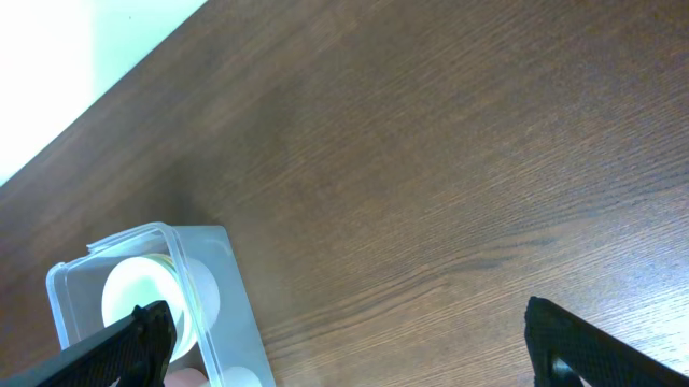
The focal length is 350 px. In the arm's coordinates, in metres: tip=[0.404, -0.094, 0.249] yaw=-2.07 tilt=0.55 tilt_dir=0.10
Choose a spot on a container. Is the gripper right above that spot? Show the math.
Container: at (197, 247)
Going straight down, the gripper lands at: (429, 233)
Offset right in the picture ≈ -0.224 m
Offset up in the picture ≈ -0.019 m
Picture right, in the arm's axes = (cos(yaw), sin(yaw)) = (cos(-2.07), sin(-2.07)) = (-0.479, -0.878)
Picture up, in the arm's axes = (-sin(yaw), cos(yaw)) = (0.878, -0.479)
Move = offset right * picture right + offset up * picture up = -0.224 * (-0.479, -0.878) + (-0.019) * (0.878, -0.479) = (0.091, 0.206) m
Target = tip + move = (0.404, -0.094) + (0.091, 0.206) = (0.495, 0.112) m
Distance to move = sqrt(0.091^2 + 0.206^2) = 0.225 m
Lined up (within 0.02 m)? 0.225 >= 0.02, so no
